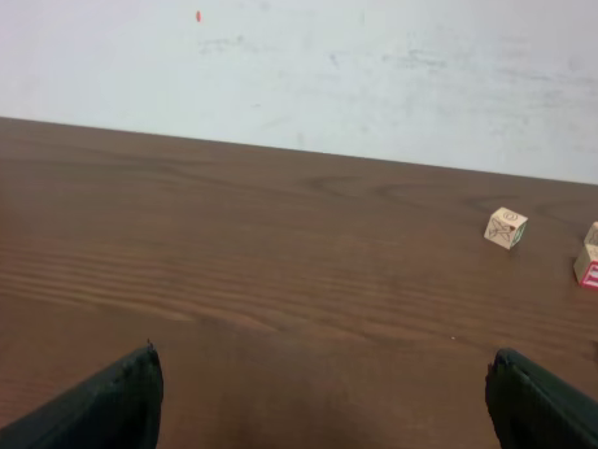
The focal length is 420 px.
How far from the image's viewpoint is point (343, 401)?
275 mm

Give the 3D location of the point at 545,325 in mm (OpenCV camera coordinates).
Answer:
(209, 85, 342)

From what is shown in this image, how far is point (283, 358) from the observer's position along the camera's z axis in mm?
302

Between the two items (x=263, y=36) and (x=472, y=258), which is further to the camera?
(x=263, y=36)

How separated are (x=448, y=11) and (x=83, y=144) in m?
0.51

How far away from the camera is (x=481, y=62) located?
52.0 cm

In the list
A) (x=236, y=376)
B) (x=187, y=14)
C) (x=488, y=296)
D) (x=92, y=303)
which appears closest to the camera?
(x=236, y=376)

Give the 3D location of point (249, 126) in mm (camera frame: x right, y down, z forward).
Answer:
(-69, -140, 608)

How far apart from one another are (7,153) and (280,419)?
504 millimetres

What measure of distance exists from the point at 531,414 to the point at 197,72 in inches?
23.00

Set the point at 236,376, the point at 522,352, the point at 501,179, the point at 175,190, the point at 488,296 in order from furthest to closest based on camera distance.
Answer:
the point at 501,179 → the point at 175,190 → the point at 488,296 → the point at 522,352 → the point at 236,376

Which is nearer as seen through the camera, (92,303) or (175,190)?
(92,303)

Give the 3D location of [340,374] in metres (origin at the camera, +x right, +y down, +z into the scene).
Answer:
(0.029, 0.104, 0.292)

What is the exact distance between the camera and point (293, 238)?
42.9 cm

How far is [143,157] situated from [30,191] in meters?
0.14

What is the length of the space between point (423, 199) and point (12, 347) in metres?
0.43

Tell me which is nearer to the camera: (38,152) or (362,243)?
(362,243)

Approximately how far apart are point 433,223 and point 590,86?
290 millimetres

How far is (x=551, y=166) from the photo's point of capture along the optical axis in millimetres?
580

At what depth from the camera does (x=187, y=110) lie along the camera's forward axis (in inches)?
23.90

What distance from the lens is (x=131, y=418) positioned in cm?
8.4

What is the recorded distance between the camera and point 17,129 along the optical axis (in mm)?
616

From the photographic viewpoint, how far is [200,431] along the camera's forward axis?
25.5 cm
